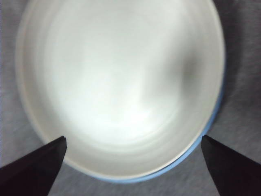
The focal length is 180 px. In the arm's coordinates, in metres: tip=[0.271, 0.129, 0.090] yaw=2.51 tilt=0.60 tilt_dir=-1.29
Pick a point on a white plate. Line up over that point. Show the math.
White plate: at (123, 81)
Where the gripper would land: (163, 128)
Gap right in the image ≈ -0.047 m
Gap up in the image ≈ 0.045 m
Image right, in the arm's axes = (cos(yaw), sin(yaw)) = (cos(2.51), sin(2.51)) = (-0.807, 0.590)
Image up, in the arm's axes = (-sin(yaw), cos(yaw)) = (-0.590, -0.807)
Move = gap right · image right + gap up · image up = -0.047 · (-0.807, 0.590) + 0.045 · (-0.590, -0.807) = (0.011, -0.064) m
New position = tip + move = (0.271, 0.129) + (0.011, -0.064) = (0.282, 0.065) m
Length of the move = √(0.011² + (-0.064)²) = 0.065 m
Lined up already (within 0.02 m)? 0.065 ≥ 0.02, so no
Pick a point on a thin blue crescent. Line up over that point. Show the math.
Thin blue crescent: at (191, 150)
Where the gripper would land: (163, 128)
Gap right in the image ≈ 0.028 m
Gap up in the image ≈ -0.013 m
Image right, in the arm's axes = (cos(yaw), sin(yaw)) = (cos(2.51), sin(2.51)) = (-0.807, 0.590)
Image up, in the arm's axes = (-sin(yaw), cos(yaw)) = (-0.590, -0.807)
Move = gap right · image right + gap up · image up = 0.028 · (-0.807, 0.590) + (-0.013) · (-0.590, -0.807) = (-0.015, 0.027) m
New position = tip + move = (0.271, 0.129) + (-0.015, 0.027) = (0.256, 0.156) m
Length of the move = √((-0.015)² + 0.027²) = 0.031 m
Lined up already (within 0.02 m)? 0.031 ≥ 0.02, so no
